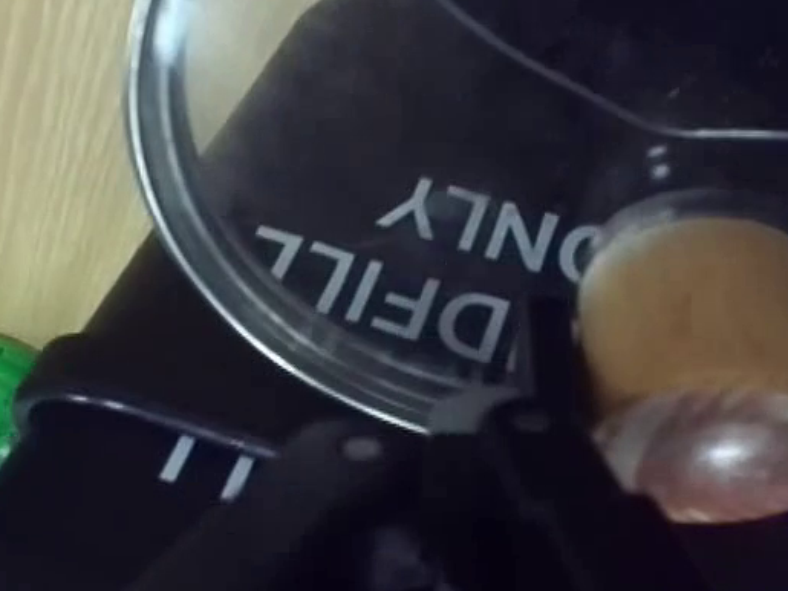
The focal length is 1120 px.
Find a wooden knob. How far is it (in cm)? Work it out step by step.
Position in the image: (730, 414)
Edge pixels: (674, 214), (753, 518)
Size in pixels = √((753 - 674)² + (518 - 214)²) = 314 px
Real size ≈ 4.2 cm
Depth = focal length × real size / size in pixels = 1120 × 4.2 / 314 = 15.0 cm
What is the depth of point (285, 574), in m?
0.098
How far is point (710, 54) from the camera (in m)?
0.154
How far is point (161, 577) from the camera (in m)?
0.098
